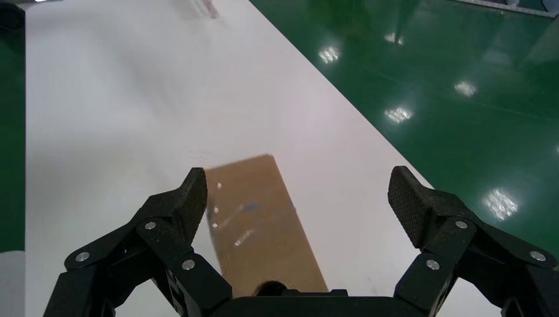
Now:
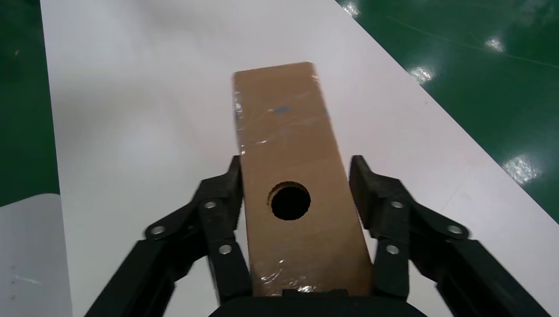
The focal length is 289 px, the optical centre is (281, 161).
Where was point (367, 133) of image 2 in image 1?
[340, 191]
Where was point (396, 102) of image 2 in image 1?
[367, 160]
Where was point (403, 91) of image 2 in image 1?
[373, 149]
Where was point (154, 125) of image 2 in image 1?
[130, 184]
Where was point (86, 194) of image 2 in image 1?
[53, 259]
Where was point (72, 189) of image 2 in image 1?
[38, 253]
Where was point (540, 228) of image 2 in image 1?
hidden
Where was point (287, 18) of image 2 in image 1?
[265, 79]
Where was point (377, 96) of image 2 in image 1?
[349, 154]
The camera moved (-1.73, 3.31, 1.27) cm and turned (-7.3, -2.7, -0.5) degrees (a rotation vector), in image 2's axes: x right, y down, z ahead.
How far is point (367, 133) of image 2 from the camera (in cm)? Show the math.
Same point in image 1: (340, 191)
Lens distortion: small
Corrected for the turn = (340, 191) rotated by (7.3, 2.7, 0.5) degrees = (354, 155)
Disparity in y = 155 - 133 = 22 px
Pixels from centre = 155 - 161 = -6 px
Depth = (focal length × move down - pixels from centre × move ahead) / disparity = (289 × 3.31 - (-6) × 1.27) / 22 = (956.59 - (-7.62)) / 22 = 964.21 / 22 = 43.8 cm
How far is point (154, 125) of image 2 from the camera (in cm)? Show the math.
Same point in image 1: (130, 184)
Lens distortion: small
Corrected for the turn = (130, 184) rotated by (7.3, 2.7, 0.5) degrees = (147, 146)
Disparity in y = 146 - 125 = 21 px
Pixels from centre = 146 - 161 = -15 px
Depth = (focal length × move down - pixels from centre × move ahead) / disparity = (289 × 3.31 - (-15) × 1.27) / 21 = (956.59 - (-19.05)) / 21 = 975.64 / 21 = 46.5 cm
